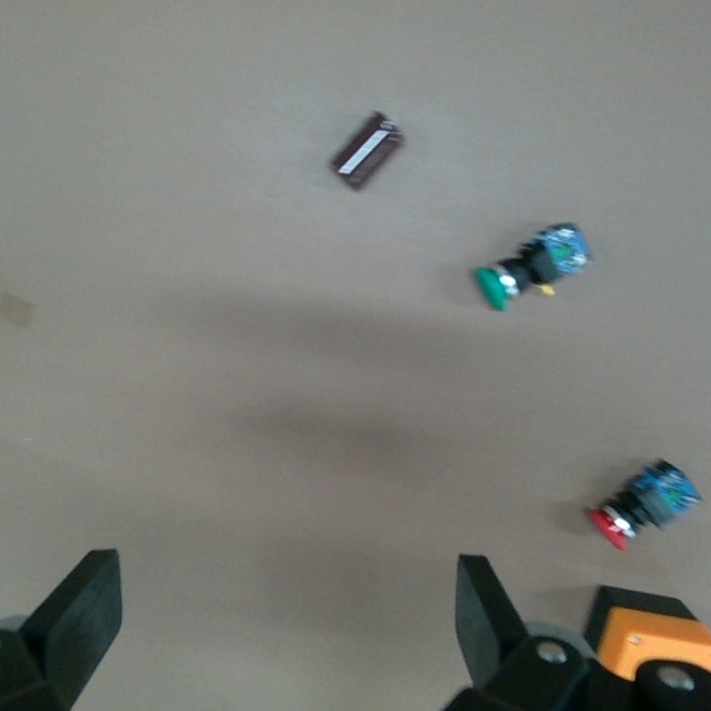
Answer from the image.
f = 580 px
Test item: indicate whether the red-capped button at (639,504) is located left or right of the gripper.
right

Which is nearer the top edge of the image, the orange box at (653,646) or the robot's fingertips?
the robot's fingertips

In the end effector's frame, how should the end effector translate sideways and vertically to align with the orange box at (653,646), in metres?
right: 0.269, down: 0.201

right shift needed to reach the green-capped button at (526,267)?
yes

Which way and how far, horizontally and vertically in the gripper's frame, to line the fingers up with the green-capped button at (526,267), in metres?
right: 0.159, up: 0.096

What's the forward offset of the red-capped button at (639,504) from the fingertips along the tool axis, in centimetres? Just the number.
29.2

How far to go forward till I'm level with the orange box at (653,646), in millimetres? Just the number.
261

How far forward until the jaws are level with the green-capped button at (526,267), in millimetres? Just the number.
275

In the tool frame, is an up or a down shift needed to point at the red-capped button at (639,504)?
down

